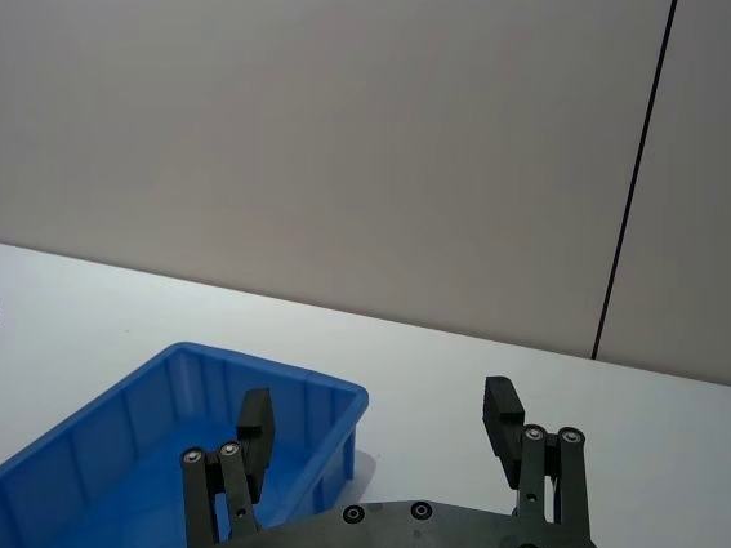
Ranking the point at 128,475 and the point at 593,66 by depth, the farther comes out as the point at 593,66.
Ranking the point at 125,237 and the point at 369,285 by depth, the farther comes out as the point at 125,237.
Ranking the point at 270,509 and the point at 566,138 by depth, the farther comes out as the point at 566,138.
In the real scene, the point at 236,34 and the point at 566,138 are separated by 14.6 inches, point to point.
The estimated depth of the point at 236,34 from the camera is 22.0 inches.
